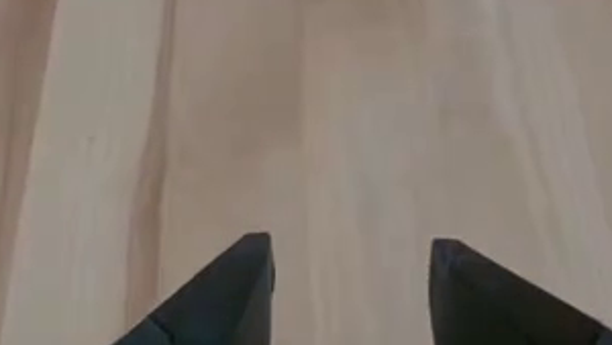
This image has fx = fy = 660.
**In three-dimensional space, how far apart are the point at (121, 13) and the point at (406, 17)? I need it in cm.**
10.8 cm

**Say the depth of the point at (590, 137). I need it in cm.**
21.8 cm

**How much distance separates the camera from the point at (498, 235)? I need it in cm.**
20.6 cm

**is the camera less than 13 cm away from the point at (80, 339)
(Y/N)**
N

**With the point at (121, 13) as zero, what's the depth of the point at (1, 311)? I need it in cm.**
-4.5 cm

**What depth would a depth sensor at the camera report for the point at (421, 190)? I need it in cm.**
21.3 cm

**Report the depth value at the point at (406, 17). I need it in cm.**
24.1 cm

